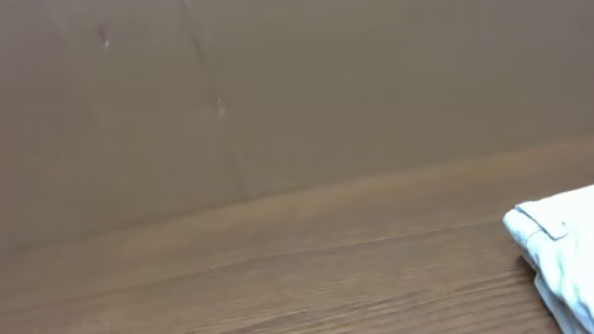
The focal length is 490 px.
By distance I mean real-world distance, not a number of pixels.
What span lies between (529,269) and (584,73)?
1.005ft

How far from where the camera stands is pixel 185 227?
0.614 metres

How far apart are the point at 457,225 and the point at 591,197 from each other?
0.430 feet

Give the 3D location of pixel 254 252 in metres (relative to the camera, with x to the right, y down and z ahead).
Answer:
(-0.045, 0.092, 0.514)

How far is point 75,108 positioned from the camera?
1.946 feet

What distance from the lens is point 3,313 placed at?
51.6cm

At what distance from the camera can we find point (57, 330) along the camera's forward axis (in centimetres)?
46.3

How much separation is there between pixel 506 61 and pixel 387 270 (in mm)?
303

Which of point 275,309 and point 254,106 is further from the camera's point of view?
point 254,106

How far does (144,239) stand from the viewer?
0.609 m

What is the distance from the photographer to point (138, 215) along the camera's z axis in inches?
25.63

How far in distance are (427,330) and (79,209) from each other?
0.495 metres

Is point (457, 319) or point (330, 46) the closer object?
point (457, 319)

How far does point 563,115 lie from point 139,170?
1.748 ft

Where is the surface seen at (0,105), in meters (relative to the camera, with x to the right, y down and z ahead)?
(-0.358, -0.074, 0.592)

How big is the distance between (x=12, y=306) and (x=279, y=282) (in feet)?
1.029

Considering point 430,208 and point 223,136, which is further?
point 223,136

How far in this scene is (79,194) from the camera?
0.639 metres

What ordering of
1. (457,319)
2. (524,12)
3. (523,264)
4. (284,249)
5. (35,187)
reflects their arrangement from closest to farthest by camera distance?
(457,319), (523,264), (284,249), (524,12), (35,187)

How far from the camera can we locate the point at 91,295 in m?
0.509

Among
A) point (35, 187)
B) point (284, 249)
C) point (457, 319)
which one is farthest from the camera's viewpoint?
point (35, 187)

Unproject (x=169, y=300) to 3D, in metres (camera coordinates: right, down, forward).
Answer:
(-0.125, 0.132, 0.468)

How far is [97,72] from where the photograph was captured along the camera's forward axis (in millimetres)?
576
